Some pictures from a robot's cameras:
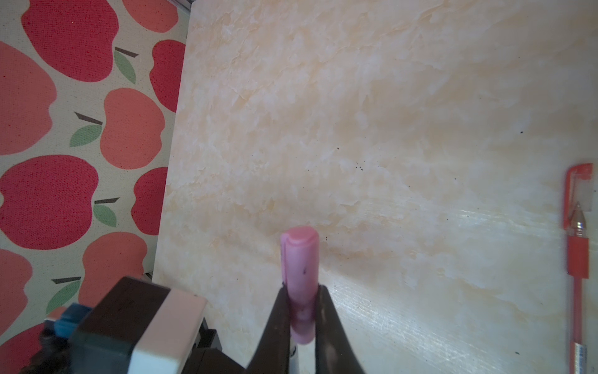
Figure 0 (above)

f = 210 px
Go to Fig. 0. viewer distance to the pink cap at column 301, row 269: 3.1 inches
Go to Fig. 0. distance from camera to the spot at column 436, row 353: 8.4 inches
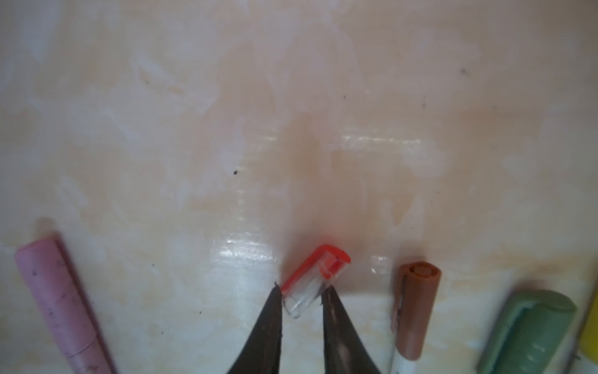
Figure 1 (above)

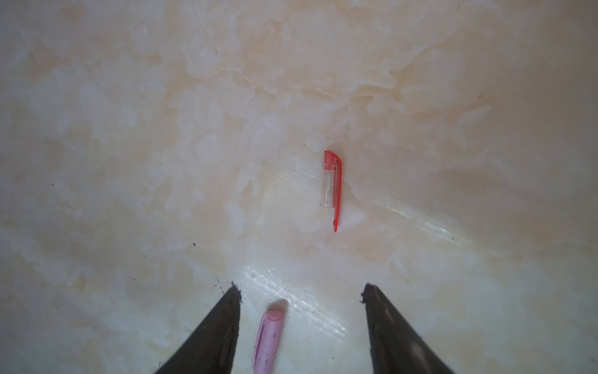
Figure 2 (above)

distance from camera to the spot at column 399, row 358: 2.5 inches
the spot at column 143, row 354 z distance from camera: 7.8 inches
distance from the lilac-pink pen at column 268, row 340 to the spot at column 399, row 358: 5.0 inches
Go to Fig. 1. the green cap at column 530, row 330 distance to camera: 3.4 inches
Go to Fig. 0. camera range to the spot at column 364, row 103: 10.9 inches
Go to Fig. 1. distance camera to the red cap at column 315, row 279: 3.5 inches
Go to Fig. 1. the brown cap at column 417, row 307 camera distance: 3.4 inches
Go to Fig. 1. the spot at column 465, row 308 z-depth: 3.8 inches
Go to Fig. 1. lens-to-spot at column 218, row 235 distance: 3.8 inches
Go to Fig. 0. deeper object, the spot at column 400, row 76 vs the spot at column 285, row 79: the spot at column 285, row 79
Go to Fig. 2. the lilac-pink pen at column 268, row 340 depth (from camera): 6.2 inches
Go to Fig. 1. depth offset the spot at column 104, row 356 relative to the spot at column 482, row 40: 2.1 inches
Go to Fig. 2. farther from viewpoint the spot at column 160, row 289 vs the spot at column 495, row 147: the spot at column 160, row 289
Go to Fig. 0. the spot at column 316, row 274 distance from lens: 3.2 inches
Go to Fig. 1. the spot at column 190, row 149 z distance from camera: 3.4 inches
